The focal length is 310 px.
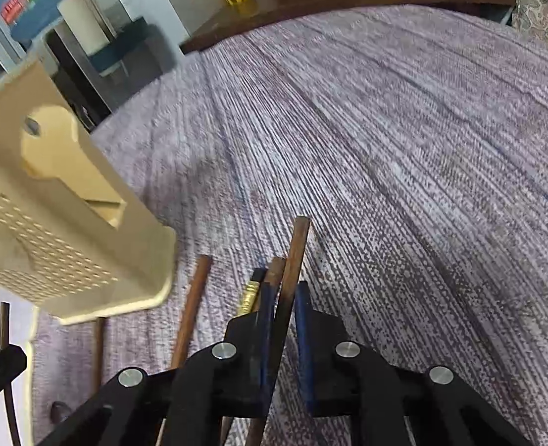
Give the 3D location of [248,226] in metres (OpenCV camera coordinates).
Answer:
(-0.016, 0.002, 0.192)

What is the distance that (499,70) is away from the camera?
0.19 meters

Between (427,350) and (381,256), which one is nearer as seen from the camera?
(427,350)

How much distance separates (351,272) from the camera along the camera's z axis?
14.8cm

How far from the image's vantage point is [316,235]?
0.17m

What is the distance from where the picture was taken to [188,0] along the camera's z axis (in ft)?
2.18

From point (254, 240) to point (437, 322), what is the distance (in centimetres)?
11.3

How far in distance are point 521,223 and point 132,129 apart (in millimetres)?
434

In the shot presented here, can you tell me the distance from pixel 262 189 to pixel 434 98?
0.15 meters

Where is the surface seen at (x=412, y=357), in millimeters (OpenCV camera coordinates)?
(59, 58, 113)

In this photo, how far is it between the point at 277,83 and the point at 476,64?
202 mm

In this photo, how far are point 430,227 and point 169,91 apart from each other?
41.1cm

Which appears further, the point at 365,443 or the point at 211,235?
the point at 211,235

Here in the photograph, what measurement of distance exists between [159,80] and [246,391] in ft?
1.76

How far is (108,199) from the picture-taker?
0.516ft

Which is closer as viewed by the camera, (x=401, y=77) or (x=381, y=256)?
(x=381, y=256)

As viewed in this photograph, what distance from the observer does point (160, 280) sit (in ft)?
0.59

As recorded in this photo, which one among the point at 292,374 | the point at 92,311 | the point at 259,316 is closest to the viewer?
the point at 259,316

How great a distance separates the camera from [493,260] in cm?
11.9

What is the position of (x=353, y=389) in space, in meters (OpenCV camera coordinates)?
(0.020, 0.043, 0.068)

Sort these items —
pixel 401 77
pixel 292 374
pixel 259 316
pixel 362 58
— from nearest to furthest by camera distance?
1. pixel 259 316
2. pixel 292 374
3. pixel 401 77
4. pixel 362 58

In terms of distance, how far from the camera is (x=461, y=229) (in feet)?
0.44

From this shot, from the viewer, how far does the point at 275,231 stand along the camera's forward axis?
0.593 feet
